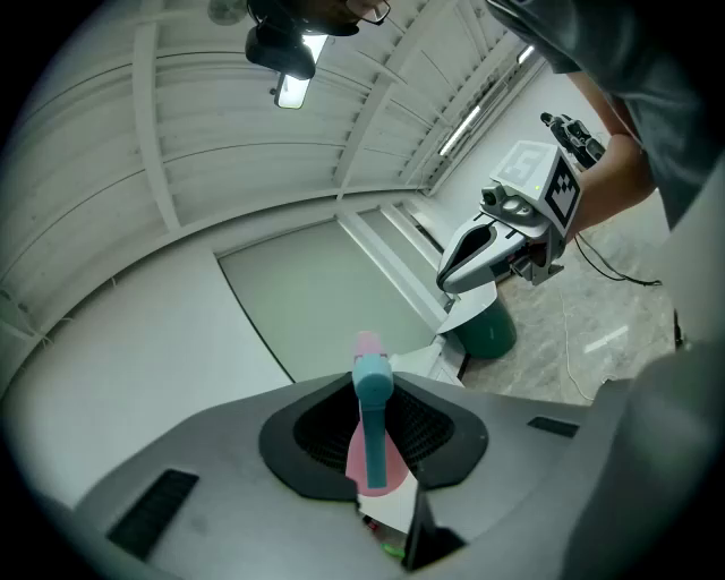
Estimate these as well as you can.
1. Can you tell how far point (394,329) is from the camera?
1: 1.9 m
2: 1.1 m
1: 1.9 m
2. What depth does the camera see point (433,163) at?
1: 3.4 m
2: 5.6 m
1: 3.4 m
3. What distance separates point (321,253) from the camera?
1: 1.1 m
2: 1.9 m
2: 1.9 m
